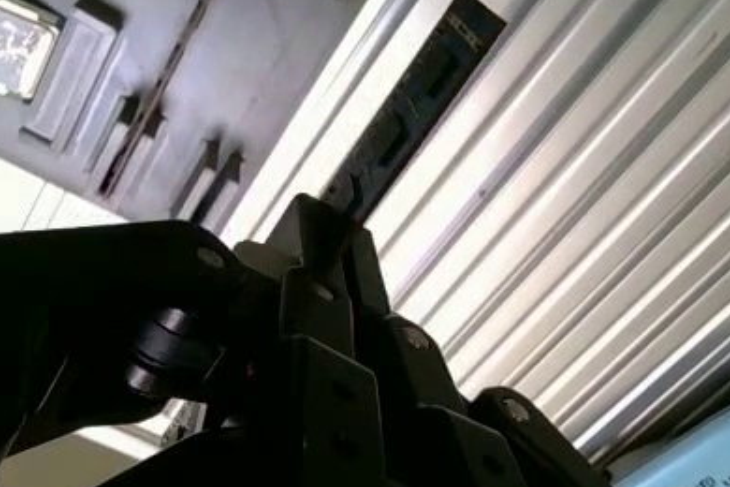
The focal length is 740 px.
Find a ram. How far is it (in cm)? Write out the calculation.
Pixel: (416, 103)
Opposite edges: (342, 208), (484, 6)
Size in the image = sqrt((484 - 342)**2 + (208 - 6)**2) = 247 px
Real size ~ 4.6 cm
Distance from the camera = focal length * real size / size in the image = 740 * 4.6 / 247 = 13.8 cm
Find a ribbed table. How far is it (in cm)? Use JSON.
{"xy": [665, 128], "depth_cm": 30.2}
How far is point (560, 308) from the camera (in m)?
0.348
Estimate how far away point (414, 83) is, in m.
0.140
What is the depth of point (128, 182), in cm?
28.0
